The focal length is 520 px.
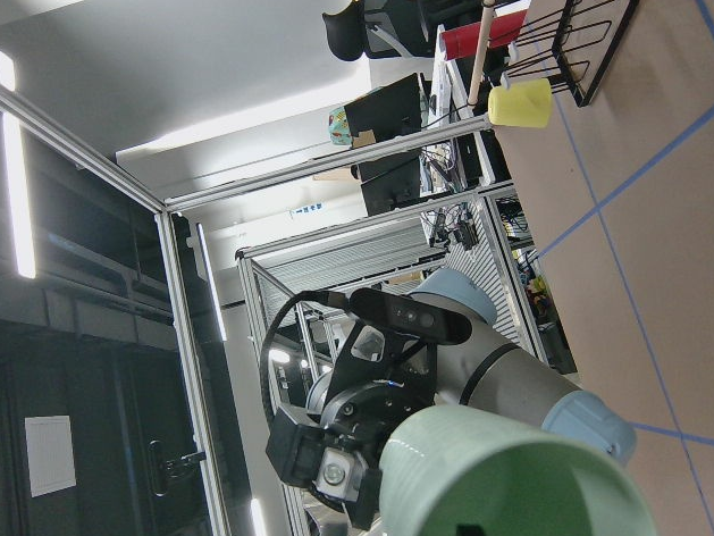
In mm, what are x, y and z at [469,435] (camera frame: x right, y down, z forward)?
(39, 59, 184)

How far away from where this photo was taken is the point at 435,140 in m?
1.416

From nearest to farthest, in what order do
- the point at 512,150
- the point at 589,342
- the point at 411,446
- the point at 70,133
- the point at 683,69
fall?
1. the point at 411,446
2. the point at 683,69
3. the point at 70,133
4. the point at 589,342
5. the point at 512,150

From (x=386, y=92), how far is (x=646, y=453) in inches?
66.57

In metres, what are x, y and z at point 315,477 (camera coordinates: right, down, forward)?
(-0.020, 0.101, 0.253)

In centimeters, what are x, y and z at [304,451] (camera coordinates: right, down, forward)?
(-2.5, 8.8, 25.2)

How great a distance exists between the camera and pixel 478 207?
6.613ft

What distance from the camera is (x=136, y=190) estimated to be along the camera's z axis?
1.282 meters

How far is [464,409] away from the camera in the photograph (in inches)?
8.51

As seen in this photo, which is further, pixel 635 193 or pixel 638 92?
pixel 635 193

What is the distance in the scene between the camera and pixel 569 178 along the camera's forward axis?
1.032m

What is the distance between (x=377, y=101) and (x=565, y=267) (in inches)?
52.03

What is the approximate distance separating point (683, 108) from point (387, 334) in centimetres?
53.4

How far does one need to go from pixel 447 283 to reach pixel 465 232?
5.812ft

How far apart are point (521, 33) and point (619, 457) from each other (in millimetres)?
977

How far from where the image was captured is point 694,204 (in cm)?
67.0

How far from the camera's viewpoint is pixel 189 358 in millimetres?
1376

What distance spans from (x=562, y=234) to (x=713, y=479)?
538mm

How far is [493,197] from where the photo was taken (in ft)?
6.617

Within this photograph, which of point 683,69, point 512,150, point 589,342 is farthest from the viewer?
point 512,150

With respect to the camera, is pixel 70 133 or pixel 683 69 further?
pixel 70 133

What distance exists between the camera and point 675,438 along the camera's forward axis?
88.4 cm
